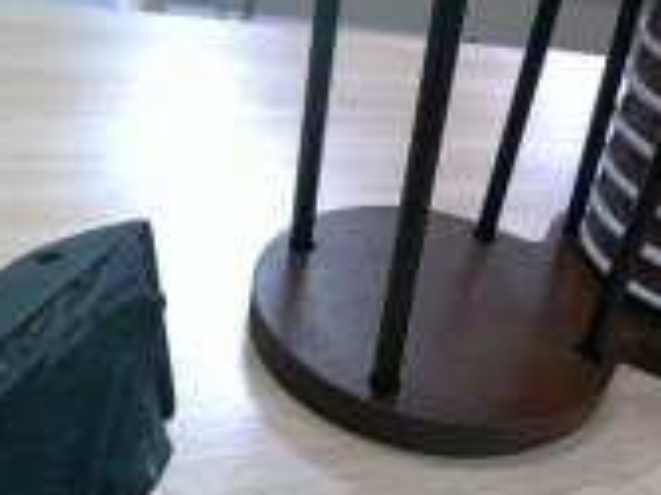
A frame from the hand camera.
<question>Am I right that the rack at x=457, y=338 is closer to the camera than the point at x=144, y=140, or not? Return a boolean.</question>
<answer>True</answer>
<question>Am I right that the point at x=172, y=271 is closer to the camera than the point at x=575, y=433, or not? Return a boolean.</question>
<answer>False</answer>
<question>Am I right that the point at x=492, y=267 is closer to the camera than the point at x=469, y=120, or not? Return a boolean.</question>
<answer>True</answer>
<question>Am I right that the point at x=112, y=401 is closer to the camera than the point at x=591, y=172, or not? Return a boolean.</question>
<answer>True</answer>
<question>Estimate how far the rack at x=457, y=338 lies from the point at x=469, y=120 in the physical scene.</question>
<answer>Taking depth into account, the point at x=469, y=120 and the rack at x=457, y=338 are 20.0 centimeters apart.</answer>
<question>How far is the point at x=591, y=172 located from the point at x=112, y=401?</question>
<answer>The segment joining the point at x=591, y=172 and the point at x=112, y=401 has a length of 23.1 centimeters.</answer>
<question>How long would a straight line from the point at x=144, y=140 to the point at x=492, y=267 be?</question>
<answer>The 3D distance between the point at x=144, y=140 and the point at x=492, y=267 comes to 14.5 centimeters.</answer>
